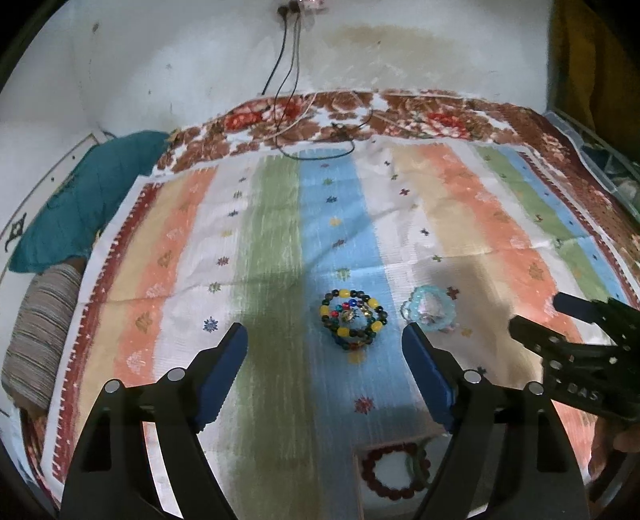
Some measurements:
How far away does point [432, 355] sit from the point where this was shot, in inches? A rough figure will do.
3 inches
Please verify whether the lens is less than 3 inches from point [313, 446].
No
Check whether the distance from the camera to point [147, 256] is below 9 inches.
No
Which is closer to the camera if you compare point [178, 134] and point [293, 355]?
Point [293, 355]
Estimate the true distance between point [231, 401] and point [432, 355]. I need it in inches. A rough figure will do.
10 inches
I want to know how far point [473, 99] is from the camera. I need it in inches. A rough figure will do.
28 inches
